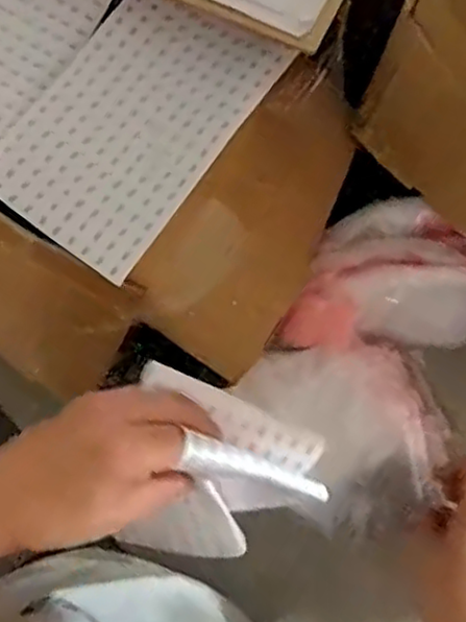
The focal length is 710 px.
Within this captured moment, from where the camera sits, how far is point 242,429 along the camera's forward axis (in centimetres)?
42.4

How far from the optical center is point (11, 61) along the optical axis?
474 mm

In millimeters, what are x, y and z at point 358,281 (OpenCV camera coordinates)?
(101, -26, 592)

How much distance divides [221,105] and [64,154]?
0.353ft

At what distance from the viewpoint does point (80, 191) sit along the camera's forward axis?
0.45 m

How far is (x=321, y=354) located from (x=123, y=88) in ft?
0.91

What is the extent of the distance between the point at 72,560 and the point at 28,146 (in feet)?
0.95

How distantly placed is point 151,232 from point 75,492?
0.530 ft

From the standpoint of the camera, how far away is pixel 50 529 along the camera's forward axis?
370 mm

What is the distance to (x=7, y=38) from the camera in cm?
47.5

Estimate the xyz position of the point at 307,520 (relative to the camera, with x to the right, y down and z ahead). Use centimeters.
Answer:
(5.9, 17.0, 60.9)

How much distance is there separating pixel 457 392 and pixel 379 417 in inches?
3.03

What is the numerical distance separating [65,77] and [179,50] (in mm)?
80

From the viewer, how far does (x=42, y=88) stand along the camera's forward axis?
1.528 ft

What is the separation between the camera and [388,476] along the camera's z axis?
60.2 cm

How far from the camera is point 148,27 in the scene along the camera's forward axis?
47.0 centimetres

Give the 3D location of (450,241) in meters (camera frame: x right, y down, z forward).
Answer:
(0.168, -0.056, 0.567)

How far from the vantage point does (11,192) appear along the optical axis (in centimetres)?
44.4
